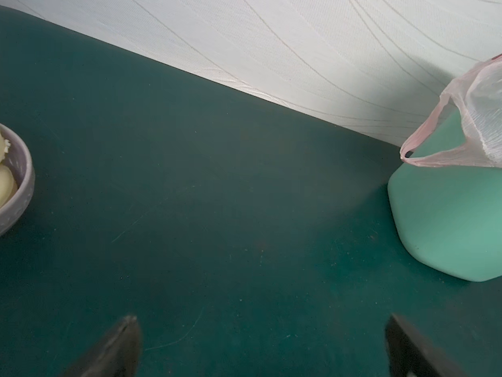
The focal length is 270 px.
How far forward must the end effector still travel before its fingertips draw level with the mint-green bin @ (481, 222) in cm? Format: JSON
Answer: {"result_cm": 20.9}
Where is the mint-green bin left-right relative to the gripper fingers, and how far in cm? Format: JSON Count right as positive.
Answer: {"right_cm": 26.8}
